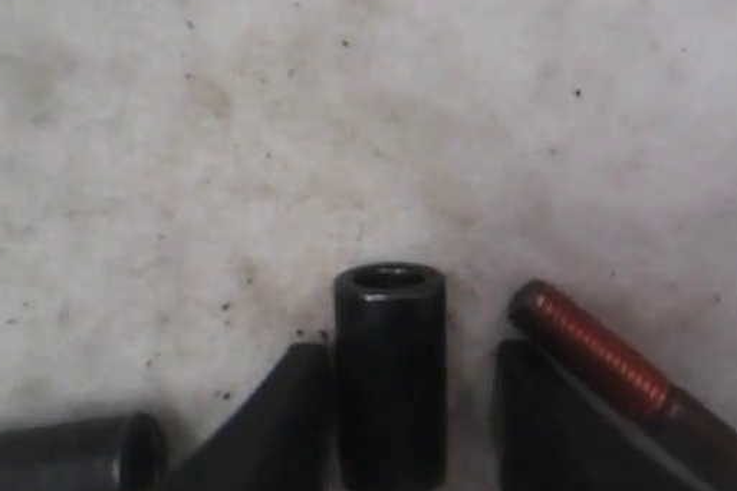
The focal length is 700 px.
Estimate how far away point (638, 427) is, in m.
0.115
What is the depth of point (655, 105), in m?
0.115
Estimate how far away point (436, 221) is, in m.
0.118
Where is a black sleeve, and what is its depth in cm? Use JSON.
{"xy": [388, 382], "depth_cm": 10.7}
